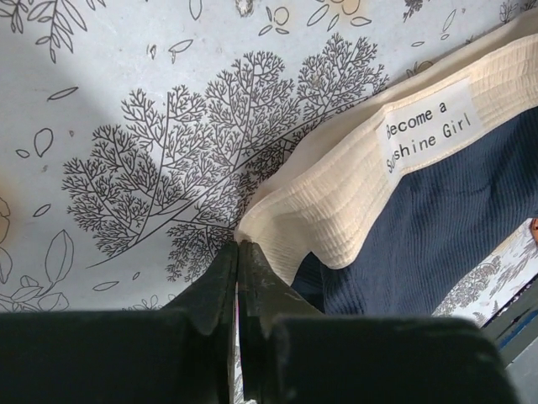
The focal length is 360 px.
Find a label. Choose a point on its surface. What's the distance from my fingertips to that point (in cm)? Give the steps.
Where the fingertips would meet: pixel (242, 251), depth: about 14.9 cm
Label: pixel (425, 130), depth: about 15.7 cm
Ahead = object depth - fingertip depth = 15.7 - 14.9 = 0.8 cm
Right of the fingertips: about 8.0 cm
Down from the fingertips: about -5.2 cm
Distance = sqrt(ahead^2 + right^2 + down^2) = sqrt(0.8^2 + 8.0^2 + (-5.2)^2) = 9.6 cm
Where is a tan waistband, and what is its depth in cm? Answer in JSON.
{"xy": [532, 63], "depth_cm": 16.2}
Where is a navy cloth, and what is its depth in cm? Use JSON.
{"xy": [460, 204], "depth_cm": 17.6}
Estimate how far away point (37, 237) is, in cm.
11.5
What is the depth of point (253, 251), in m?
0.124
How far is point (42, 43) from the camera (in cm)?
9.4
